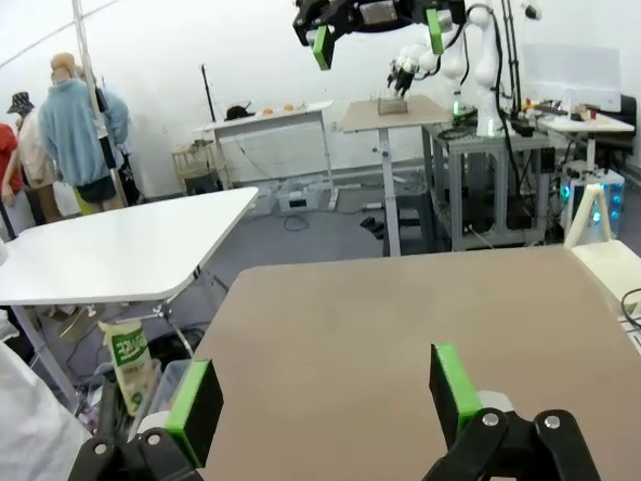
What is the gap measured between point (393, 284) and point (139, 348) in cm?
132.4

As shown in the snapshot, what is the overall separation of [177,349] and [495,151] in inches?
80.75

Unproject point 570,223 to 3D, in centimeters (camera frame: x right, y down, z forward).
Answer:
(162.7, -12.1, 221.3)

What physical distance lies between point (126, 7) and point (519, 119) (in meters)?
3.886

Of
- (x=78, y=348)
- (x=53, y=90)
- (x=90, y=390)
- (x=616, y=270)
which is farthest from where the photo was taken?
(x=78, y=348)

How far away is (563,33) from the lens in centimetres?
291.5

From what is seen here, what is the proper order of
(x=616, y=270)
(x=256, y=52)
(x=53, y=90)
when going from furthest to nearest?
1. (x=256, y=52)
2. (x=53, y=90)
3. (x=616, y=270)

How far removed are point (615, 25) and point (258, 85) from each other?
3529 millimetres

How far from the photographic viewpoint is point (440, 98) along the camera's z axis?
11.022ft

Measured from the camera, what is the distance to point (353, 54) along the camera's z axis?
3444 millimetres

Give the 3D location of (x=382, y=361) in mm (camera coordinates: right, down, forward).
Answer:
(76, 147, 462)

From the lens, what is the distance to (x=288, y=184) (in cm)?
370.4

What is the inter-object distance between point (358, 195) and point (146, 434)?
3625 mm

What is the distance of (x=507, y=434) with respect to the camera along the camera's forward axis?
89 millimetres

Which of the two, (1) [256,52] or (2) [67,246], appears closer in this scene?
(2) [67,246]

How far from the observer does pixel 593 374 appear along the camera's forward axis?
1.193 ft

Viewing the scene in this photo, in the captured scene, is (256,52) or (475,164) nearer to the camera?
(475,164)

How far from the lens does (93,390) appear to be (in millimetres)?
1400

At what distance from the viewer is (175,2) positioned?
3287 millimetres

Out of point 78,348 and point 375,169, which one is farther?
point 375,169

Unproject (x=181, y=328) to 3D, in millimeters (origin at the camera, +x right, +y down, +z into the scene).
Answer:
(-808, 509, 2151)

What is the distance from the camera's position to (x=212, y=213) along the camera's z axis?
1037 mm

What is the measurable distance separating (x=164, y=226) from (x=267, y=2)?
10.389 feet
